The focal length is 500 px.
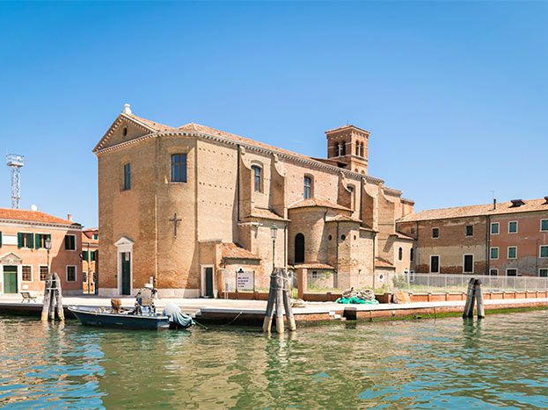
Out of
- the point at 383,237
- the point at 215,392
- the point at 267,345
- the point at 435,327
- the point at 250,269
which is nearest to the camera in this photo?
the point at 215,392

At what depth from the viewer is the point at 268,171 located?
37468 mm

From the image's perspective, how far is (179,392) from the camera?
33.4 ft

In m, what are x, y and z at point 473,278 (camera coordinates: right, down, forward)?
(10.12, 3.75, 25.57)

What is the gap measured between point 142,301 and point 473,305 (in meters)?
16.0

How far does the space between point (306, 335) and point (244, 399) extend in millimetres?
8022

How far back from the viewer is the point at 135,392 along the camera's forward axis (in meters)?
10.2

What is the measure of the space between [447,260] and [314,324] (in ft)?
112

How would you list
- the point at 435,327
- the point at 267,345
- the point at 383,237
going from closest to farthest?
the point at 267,345 < the point at 435,327 < the point at 383,237

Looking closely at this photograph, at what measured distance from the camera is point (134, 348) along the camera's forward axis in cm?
1547

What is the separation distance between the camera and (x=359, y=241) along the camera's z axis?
40.4 metres

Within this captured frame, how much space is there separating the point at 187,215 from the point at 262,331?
14.7m

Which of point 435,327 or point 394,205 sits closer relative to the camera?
point 435,327

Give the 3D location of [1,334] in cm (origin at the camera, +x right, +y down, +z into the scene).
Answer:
(-1024, 486, 1893)

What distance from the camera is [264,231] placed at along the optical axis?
34937mm

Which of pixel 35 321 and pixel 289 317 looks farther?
pixel 35 321

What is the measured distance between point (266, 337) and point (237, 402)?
7876mm

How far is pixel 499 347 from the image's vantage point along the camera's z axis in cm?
1605

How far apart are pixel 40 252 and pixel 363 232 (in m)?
25.0

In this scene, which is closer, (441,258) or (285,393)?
(285,393)

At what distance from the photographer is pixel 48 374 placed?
11.9 metres

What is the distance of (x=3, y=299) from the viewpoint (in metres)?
30.7

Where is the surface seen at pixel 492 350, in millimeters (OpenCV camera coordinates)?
(6652, 4453, 15389)
